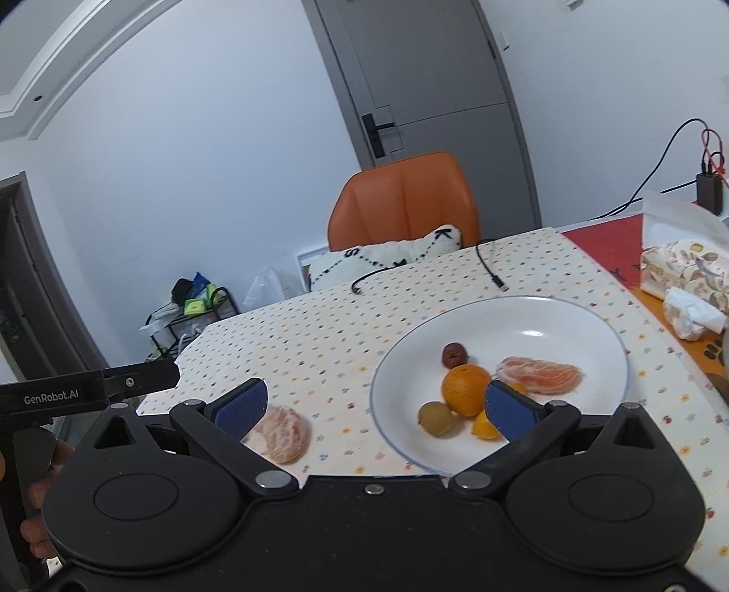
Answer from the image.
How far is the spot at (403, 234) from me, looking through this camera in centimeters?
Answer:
102.0 cm
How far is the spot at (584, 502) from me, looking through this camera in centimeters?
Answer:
4.4 cm
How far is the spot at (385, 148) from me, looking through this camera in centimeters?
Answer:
161.5 cm
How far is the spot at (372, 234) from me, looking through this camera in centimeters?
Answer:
104.5 cm
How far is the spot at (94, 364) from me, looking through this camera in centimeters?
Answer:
202.3 cm
